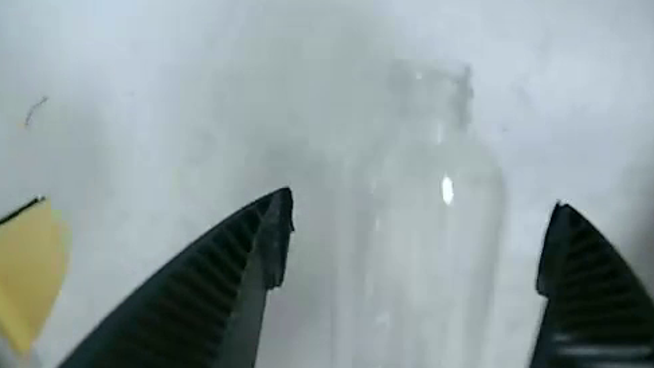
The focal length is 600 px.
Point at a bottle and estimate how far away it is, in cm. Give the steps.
Location: (412, 305)
Endpoints: (343, 257), (492, 277)
Size in the image = sqrt((492 - 343)^2 + (277 - 257)^2) = 150 px
True size: about 5.0 cm
Depth = focal length * true size / size in the image = 600 * 5.0 / 150 = 20.0 cm
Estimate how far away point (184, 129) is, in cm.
23.8
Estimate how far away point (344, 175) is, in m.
0.218
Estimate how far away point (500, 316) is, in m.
0.194
